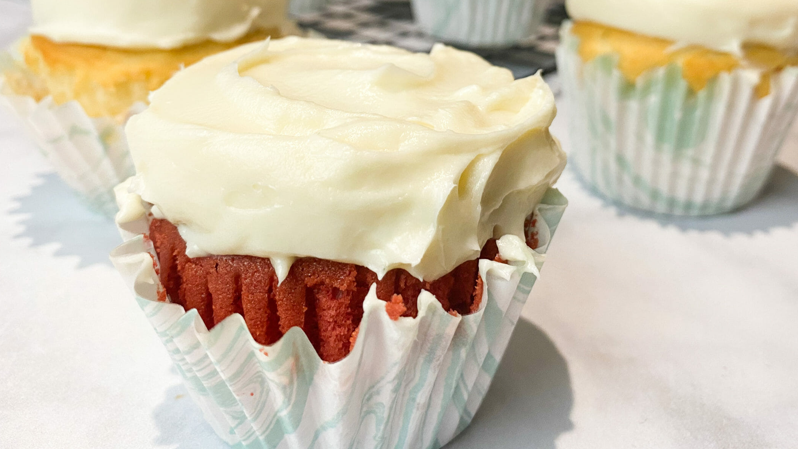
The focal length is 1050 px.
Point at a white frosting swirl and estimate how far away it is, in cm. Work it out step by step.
Position in the image: (346, 153)
Edges: (133, 153), (563, 157)
Apparent size = √((563 - 133)² + (157 - 153)²) = 430 px
True size ≈ 7.2 cm
Depth = focal length · true size / apparent size = 1050 · 7.2 / 430 = 17.6 cm
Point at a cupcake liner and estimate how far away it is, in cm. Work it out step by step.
Position in the image: (675, 131)
Edges: (570, 122), (781, 143)
Apparent size = √((781 - 570)² + (143 - 122)²) = 212 px
True size ≈ 5.5 cm
Depth = focal length · true size / apparent size = 1050 · 5.5 / 212 = 27.2 cm
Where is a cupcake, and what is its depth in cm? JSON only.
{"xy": [124, 40], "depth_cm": 23.7}
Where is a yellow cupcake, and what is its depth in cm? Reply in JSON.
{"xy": [684, 55], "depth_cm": 25.9}
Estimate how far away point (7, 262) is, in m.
0.245
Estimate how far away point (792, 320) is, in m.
0.242
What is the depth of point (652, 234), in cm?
27.2
